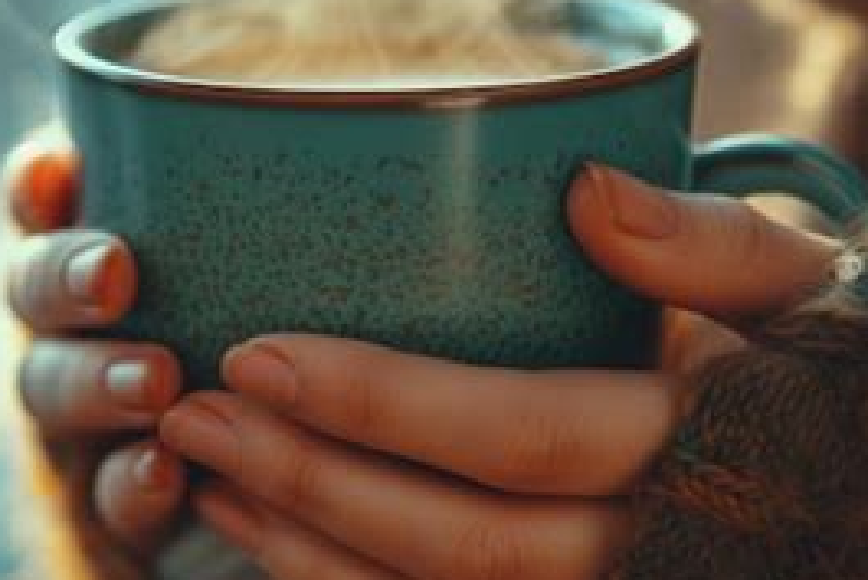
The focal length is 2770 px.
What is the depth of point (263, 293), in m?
0.41
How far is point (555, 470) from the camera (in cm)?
43.1
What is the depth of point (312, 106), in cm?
39.8
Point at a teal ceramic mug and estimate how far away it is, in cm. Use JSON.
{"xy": [404, 181], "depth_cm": 40.3}
